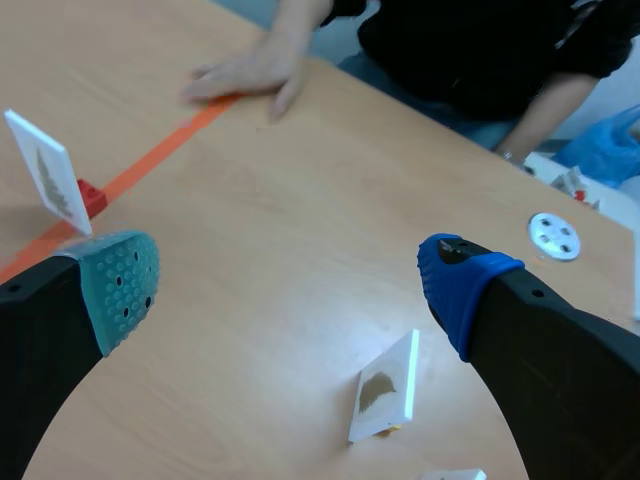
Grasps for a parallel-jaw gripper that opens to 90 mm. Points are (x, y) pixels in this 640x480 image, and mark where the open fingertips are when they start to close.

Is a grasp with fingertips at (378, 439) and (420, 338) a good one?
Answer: Yes

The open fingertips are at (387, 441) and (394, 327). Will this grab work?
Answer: Yes

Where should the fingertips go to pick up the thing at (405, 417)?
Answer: [[384, 441], [404, 329]]

